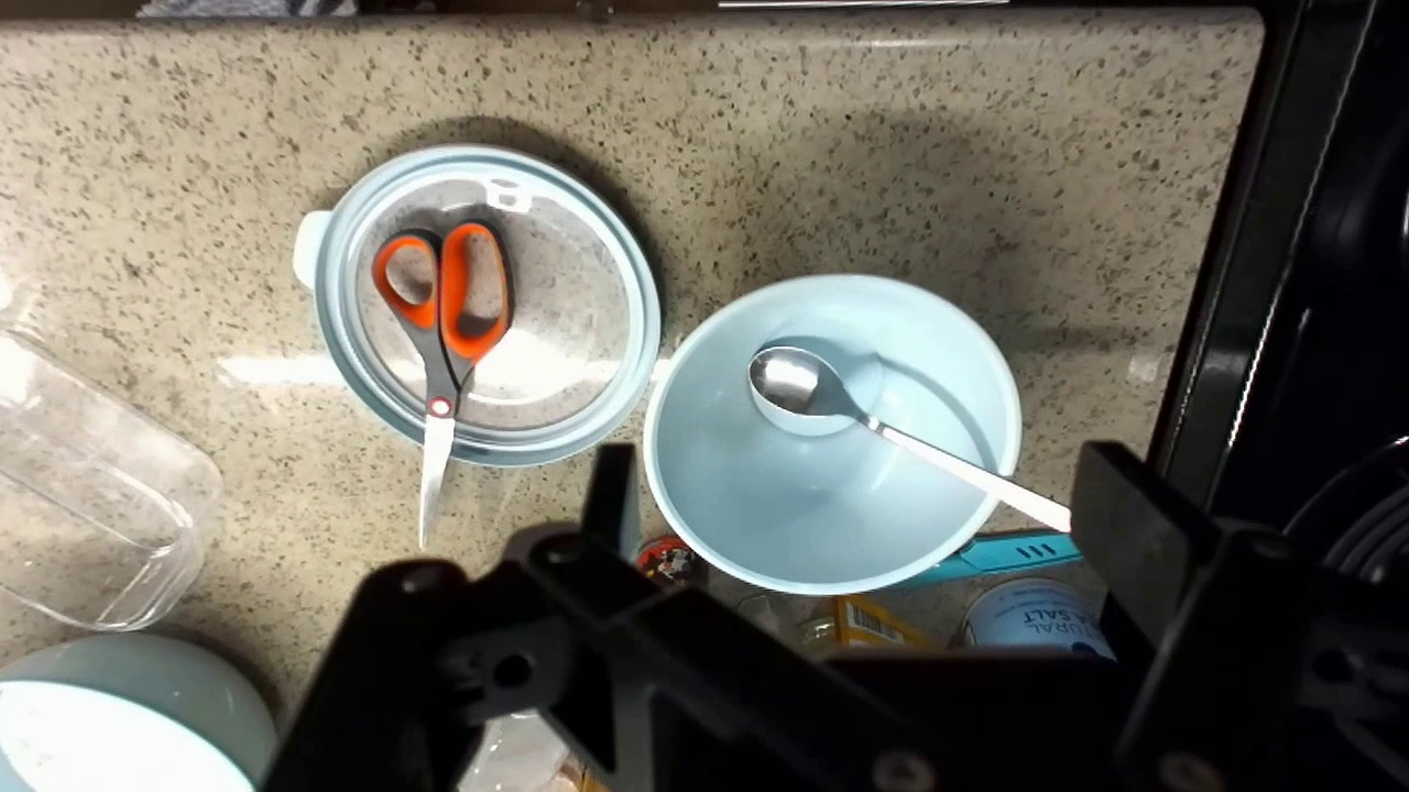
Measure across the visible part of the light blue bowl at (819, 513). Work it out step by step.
Real size ≈ 18.1 cm
Opposite edges: (644, 435), (1019, 435)
Apparent size = 1019 - 644 = 375 px
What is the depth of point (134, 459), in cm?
50.4
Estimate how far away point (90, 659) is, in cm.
49.2
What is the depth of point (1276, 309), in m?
0.385
